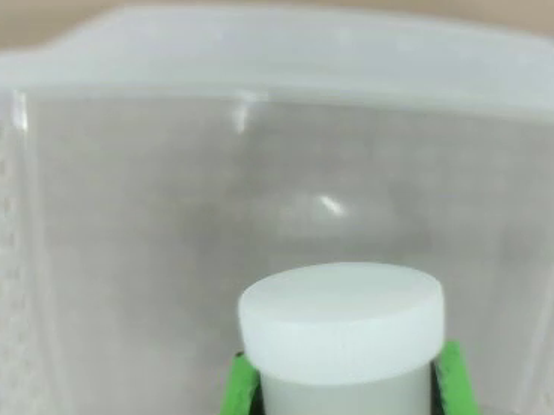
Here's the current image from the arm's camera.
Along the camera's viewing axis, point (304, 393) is 12.1 cm out.
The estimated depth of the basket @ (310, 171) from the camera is 16.5 cm.
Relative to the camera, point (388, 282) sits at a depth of 13.3 cm.
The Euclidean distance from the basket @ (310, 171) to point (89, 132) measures 7.0 cm.
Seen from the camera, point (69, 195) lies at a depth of 16.8 cm.
